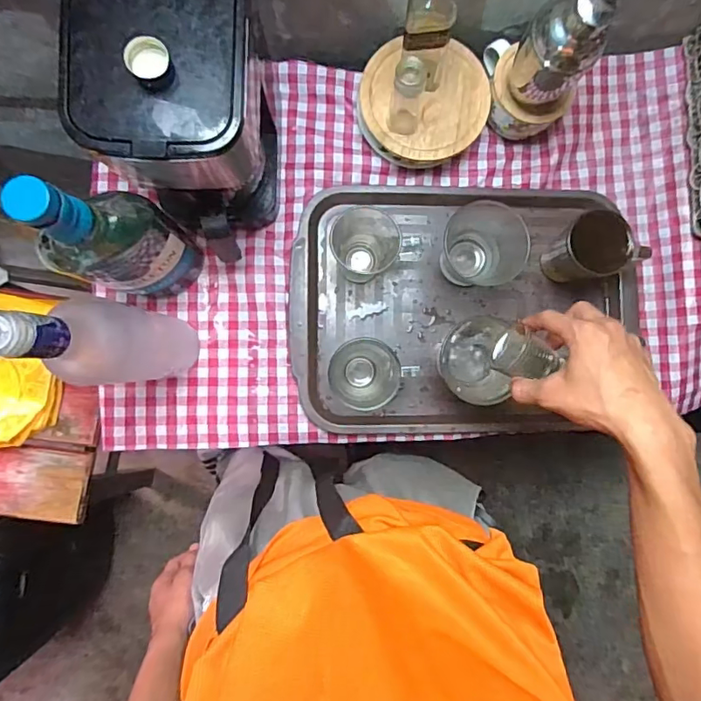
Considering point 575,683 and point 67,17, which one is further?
point 575,683

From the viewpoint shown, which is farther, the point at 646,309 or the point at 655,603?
the point at 646,309

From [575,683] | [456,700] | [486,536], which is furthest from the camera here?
[575,683]

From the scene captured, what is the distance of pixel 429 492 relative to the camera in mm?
514

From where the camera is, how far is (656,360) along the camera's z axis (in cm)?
62.9

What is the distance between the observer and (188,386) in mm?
621

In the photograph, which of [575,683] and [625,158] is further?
[575,683]

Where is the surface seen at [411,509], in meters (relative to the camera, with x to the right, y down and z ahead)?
(0.057, 0.147, 0.473)

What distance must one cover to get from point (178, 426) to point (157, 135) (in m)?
0.35

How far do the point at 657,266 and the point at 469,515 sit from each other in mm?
413

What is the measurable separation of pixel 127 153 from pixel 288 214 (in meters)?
0.26

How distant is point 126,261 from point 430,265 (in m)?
0.35

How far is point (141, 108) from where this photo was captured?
0.38m

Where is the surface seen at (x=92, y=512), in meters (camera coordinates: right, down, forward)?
(-0.530, 0.332, 1.091)

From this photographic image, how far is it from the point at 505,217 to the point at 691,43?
0.31 meters

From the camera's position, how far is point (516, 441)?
128.2cm

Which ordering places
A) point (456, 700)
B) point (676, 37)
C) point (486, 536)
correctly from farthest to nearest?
point (676, 37)
point (486, 536)
point (456, 700)

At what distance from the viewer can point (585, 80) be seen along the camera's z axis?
60.4cm

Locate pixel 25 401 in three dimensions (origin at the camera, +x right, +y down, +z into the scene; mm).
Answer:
(-518, 80, 843)

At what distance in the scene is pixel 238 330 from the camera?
62.5 centimetres

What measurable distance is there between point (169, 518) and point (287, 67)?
3.593 feet

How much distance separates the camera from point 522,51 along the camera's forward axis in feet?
1.67

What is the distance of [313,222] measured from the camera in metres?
0.62
